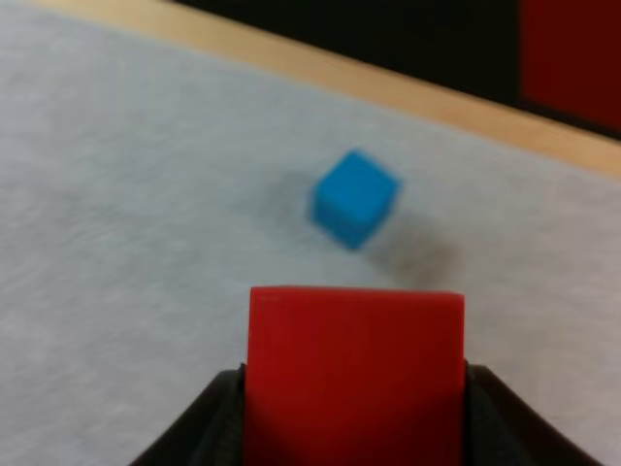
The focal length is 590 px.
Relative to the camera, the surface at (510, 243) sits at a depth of 39.2 centimeters.
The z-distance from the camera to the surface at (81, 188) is 39.1 centimeters.
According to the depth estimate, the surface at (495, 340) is 36.4 centimeters from the camera.
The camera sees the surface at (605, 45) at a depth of 69.8 centimeters.
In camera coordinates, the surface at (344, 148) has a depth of 41.3 centimeters.
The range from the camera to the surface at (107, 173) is 39.6 centimeters.
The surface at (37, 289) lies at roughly 36.2 centimeters from the camera.
